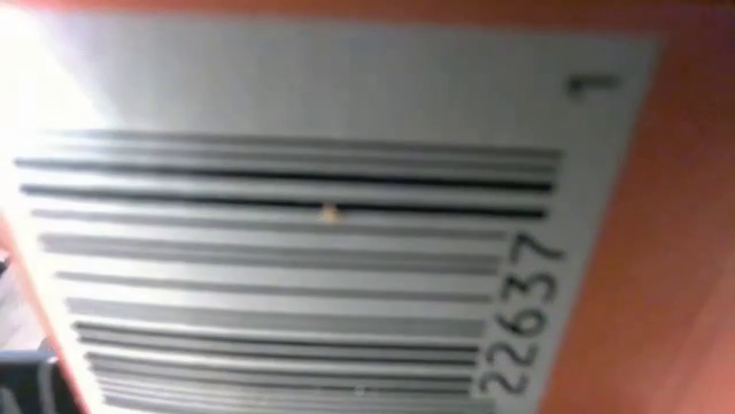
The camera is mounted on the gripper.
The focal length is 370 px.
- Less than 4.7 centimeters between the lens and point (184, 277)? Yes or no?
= yes
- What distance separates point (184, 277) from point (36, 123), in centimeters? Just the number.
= 1.1
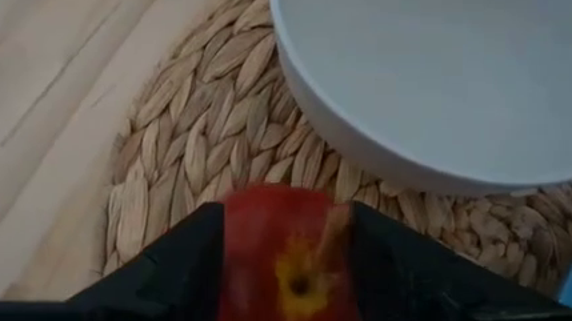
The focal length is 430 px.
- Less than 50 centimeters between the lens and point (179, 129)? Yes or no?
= yes
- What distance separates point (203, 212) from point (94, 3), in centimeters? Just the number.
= 21.6
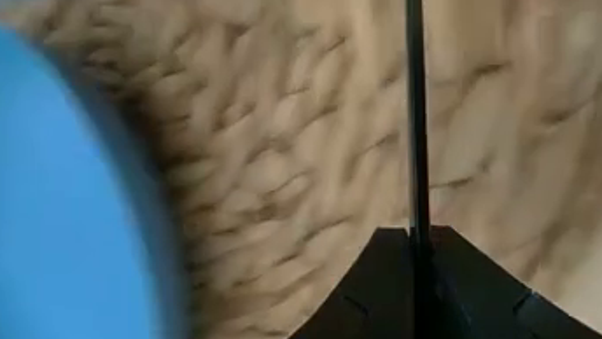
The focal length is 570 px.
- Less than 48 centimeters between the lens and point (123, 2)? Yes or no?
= yes
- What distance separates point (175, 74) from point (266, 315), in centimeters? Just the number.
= 9.5
